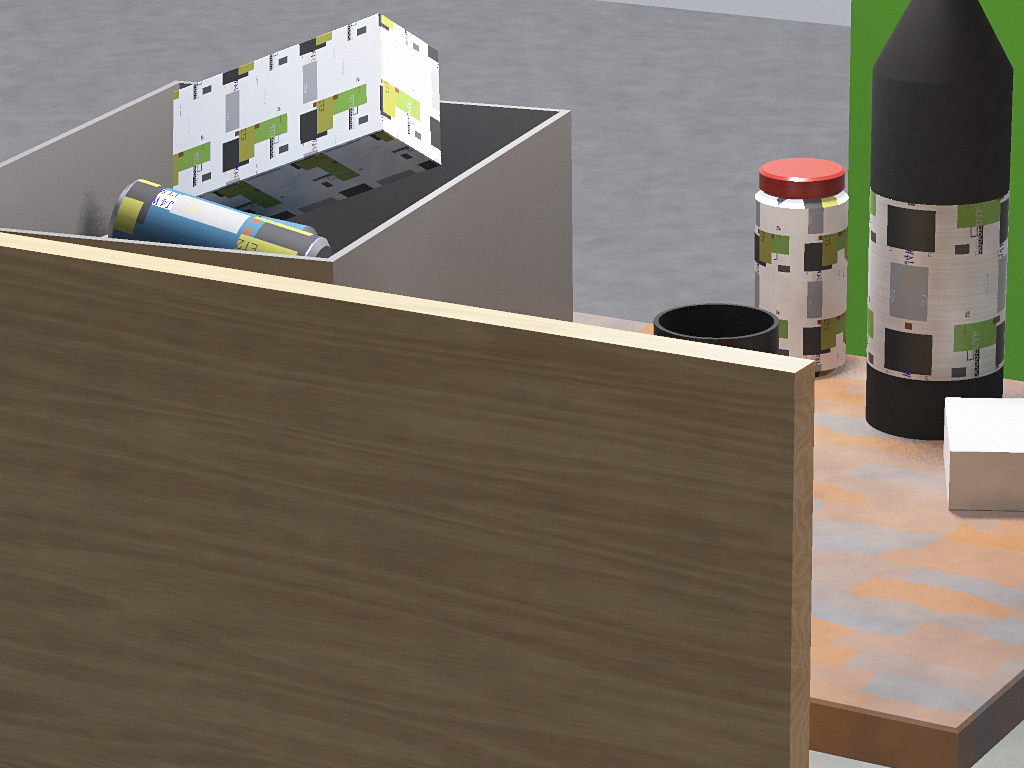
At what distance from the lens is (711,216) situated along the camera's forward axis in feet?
18.338

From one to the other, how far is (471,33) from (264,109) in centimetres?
483.4

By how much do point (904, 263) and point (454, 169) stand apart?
0.365m

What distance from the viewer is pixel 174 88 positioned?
94.27 inches

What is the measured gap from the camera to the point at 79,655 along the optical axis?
67.98 inches

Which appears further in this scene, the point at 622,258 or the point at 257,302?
the point at 622,258

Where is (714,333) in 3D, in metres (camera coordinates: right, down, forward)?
(0.131, -0.033, 2.183)

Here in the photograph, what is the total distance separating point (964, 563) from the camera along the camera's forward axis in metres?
1.949

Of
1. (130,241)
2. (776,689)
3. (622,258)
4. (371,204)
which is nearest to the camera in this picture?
(776,689)

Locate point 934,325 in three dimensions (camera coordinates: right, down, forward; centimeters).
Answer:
(26.7, -3.7, 213.4)

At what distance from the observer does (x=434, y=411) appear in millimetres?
1570

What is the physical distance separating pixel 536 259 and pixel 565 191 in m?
0.066

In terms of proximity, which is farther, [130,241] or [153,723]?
[130,241]

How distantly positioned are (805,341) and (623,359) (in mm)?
777

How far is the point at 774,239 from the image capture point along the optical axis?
225.6 cm

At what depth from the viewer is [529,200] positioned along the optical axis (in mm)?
2245

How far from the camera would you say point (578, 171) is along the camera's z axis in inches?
231.82

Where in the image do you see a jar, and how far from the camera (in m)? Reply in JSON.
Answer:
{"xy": [803, 257], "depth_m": 2.253}
